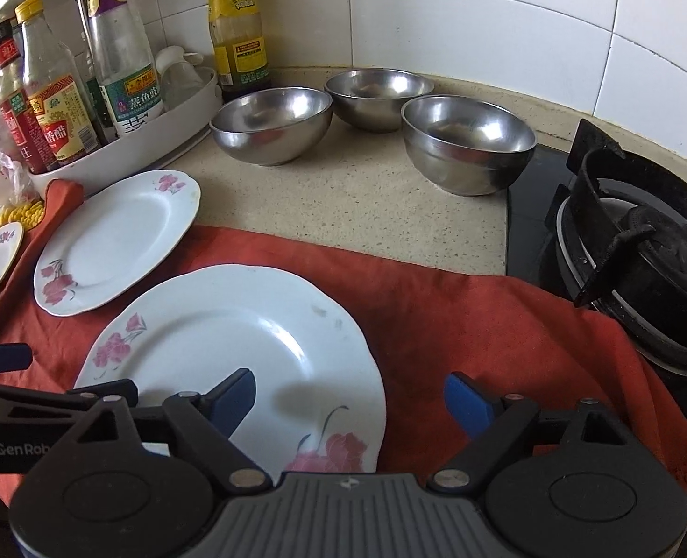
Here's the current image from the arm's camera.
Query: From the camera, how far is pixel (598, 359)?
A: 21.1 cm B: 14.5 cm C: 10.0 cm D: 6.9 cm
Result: B
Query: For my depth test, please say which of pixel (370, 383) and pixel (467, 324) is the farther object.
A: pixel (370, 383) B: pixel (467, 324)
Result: B
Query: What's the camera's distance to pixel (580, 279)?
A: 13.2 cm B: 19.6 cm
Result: B
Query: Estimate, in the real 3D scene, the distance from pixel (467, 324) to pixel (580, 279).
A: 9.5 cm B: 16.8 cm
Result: A
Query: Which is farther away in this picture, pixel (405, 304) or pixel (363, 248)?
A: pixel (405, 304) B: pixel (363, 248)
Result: B
